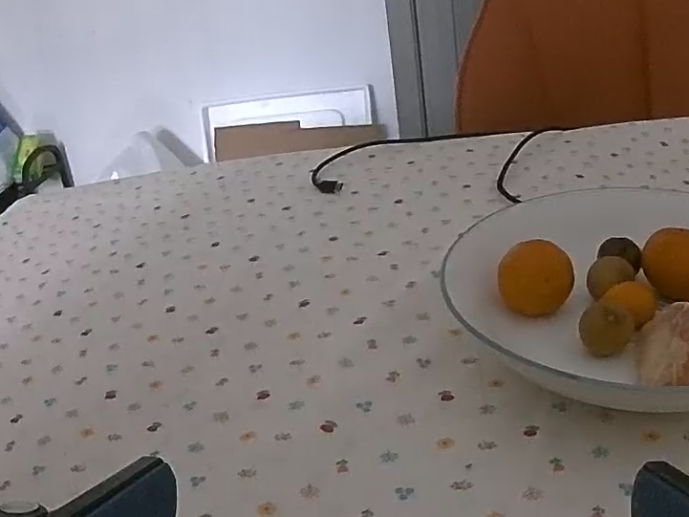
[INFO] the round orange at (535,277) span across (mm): 40
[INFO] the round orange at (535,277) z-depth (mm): 359
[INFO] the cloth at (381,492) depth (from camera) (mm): 281
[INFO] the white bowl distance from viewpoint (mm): 418
